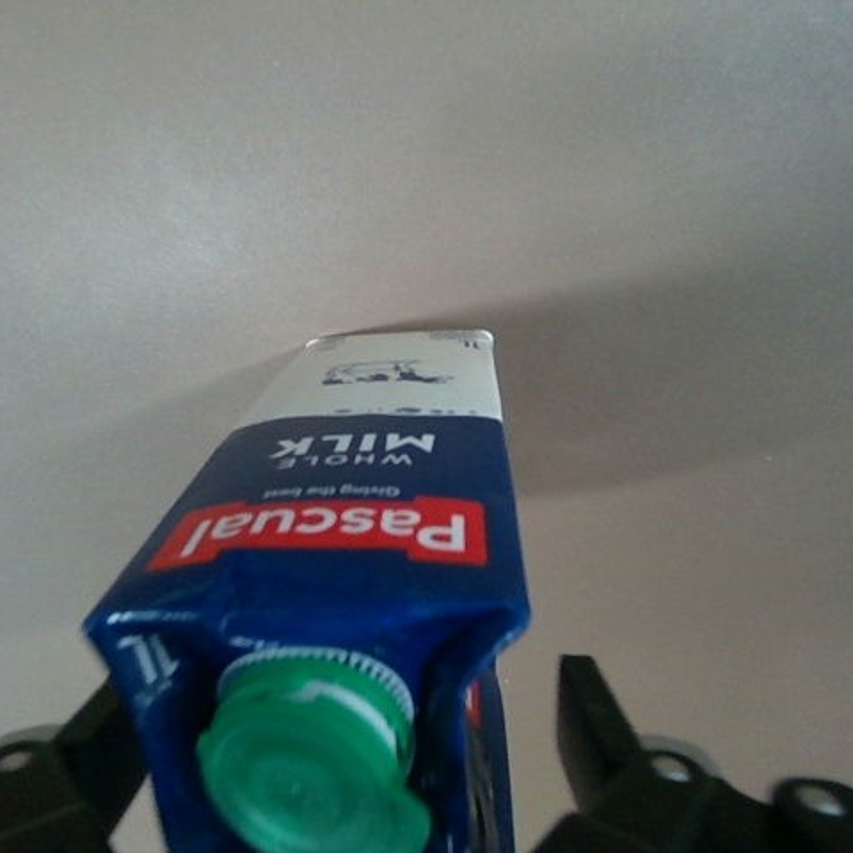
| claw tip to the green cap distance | 72 millimetres |
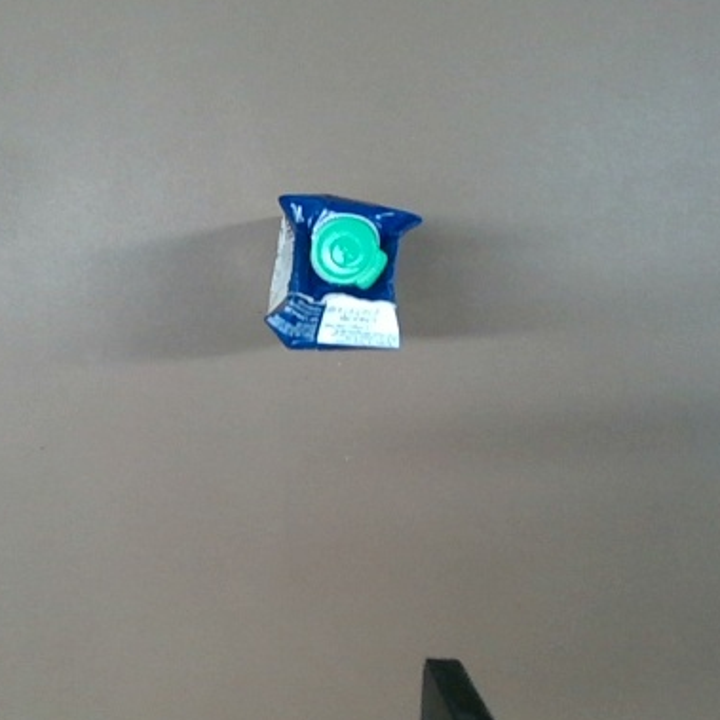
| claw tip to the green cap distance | 232 millimetres |
